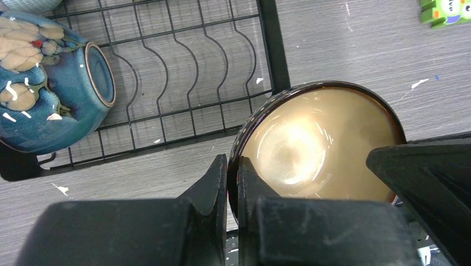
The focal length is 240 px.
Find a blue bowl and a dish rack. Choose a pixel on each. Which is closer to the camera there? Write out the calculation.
Blue bowl: at (58, 91), depth ≈ 17.7 cm
Dish rack: at (193, 52), depth ≈ 29.6 cm
Comparison: 17.7 < 29.6
Closer to the camera: blue bowl
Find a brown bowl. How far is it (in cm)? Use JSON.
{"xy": [308, 138], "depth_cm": 16.5}
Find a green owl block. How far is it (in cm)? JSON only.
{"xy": [445, 12], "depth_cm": 31.3}
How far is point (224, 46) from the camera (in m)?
0.300
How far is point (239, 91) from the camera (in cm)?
30.8
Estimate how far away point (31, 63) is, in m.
0.166
